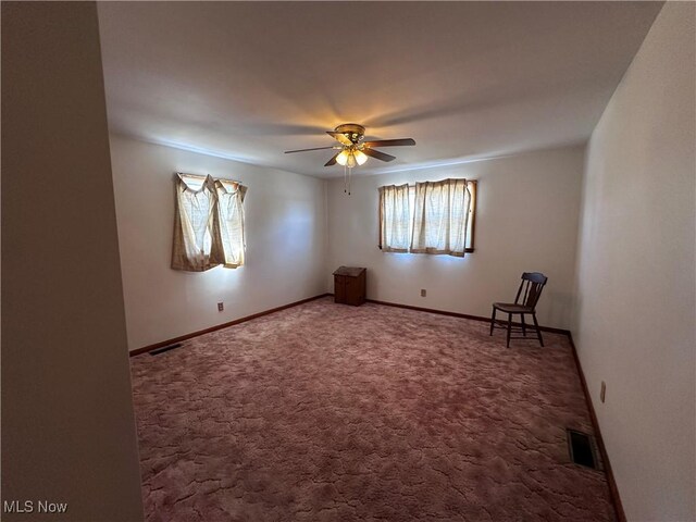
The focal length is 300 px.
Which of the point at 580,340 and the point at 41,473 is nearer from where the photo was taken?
the point at 41,473

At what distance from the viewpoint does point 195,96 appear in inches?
81.0

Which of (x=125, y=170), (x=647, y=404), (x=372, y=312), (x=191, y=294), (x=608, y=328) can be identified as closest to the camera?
(x=647, y=404)

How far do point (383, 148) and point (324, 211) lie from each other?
2362 mm

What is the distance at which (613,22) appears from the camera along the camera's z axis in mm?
1343

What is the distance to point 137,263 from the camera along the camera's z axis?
318 cm

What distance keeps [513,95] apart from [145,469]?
10.9 feet

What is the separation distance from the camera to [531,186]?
3811 mm

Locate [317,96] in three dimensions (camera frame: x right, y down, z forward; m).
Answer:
(-0.22, -1.15, 2.06)

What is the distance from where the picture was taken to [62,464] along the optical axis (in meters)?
0.64

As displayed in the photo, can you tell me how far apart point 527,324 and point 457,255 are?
1.29 meters

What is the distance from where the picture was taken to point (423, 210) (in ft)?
14.9

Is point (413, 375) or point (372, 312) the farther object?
point (372, 312)

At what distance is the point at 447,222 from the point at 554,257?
139 cm

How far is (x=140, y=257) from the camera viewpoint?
10.5ft

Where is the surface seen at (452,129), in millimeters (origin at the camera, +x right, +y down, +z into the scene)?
(994, -1241, 2797)

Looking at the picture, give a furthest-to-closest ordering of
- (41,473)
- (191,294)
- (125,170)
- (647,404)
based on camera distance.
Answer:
(191,294), (125,170), (647,404), (41,473)

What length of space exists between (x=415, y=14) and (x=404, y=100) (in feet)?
2.82

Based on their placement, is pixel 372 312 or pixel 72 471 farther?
pixel 372 312

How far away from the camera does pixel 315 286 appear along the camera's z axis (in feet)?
18.5

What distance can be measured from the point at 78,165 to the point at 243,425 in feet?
6.51

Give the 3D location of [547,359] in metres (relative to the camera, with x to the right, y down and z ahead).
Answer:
(2.06, 1.02, 3.05)

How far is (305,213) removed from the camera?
527 centimetres
